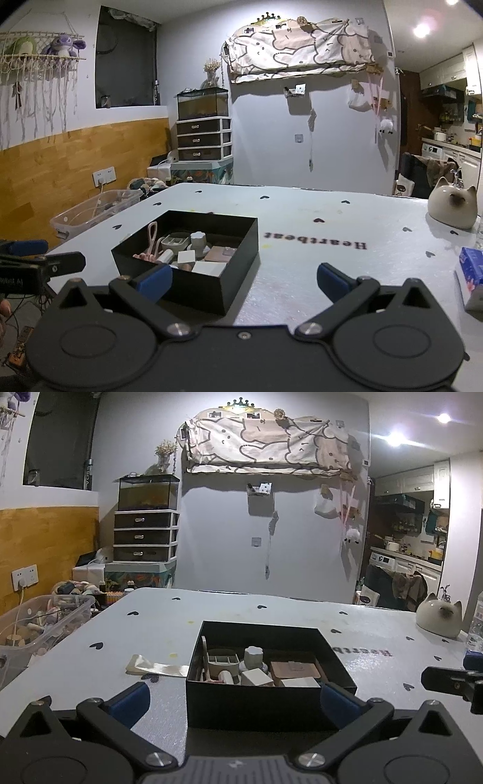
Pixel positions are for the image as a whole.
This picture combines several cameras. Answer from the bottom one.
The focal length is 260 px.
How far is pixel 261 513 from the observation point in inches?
58.71

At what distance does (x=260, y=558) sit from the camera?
61.31 inches

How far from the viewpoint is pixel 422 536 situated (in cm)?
274.9

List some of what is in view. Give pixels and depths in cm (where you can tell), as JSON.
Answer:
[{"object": "water bottle", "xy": [482, 621]}, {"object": "grey knob", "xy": [254, 653], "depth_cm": 39.1}, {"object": "clear storage bin", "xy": [27, 628]}, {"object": "grey divided tray", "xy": [223, 660], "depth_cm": 40.8}, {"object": "pale heart-print table", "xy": [236, 610], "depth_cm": 69.5}, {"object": "pale strip", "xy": [155, 667], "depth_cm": 38.8}]

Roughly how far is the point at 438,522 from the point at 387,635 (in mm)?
2805

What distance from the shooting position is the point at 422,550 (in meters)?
2.74

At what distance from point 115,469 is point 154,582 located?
2.769ft

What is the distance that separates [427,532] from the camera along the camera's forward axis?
2.62 metres

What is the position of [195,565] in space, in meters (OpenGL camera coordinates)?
(-0.276, 0.142, -1.568)

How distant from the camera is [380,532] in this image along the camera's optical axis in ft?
11.40

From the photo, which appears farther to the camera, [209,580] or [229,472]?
[209,580]

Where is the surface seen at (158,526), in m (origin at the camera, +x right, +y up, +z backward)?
(-0.434, 0.333, -1.298)

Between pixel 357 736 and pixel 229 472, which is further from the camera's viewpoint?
pixel 229 472

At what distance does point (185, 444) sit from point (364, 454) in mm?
1100

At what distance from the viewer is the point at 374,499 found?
11.036ft

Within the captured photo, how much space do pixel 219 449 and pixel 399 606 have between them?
142.1cm

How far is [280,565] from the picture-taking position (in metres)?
1.56

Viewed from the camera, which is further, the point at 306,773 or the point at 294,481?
the point at 294,481
